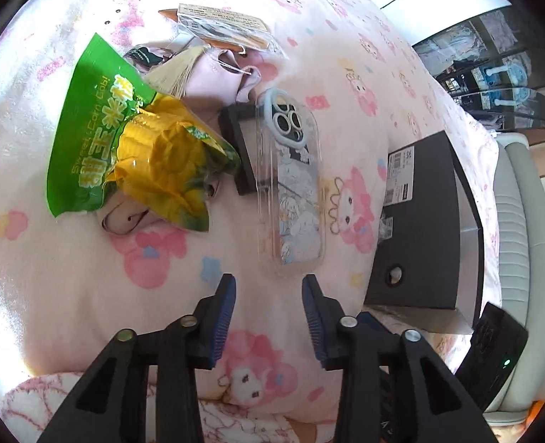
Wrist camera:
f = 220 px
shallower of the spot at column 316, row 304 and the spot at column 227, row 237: the spot at column 316, row 304
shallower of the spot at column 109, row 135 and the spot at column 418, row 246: the spot at column 109, row 135
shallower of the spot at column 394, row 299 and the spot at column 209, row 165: the spot at column 209, row 165
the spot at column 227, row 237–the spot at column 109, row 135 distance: 4 inches
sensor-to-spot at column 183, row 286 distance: 5 inches
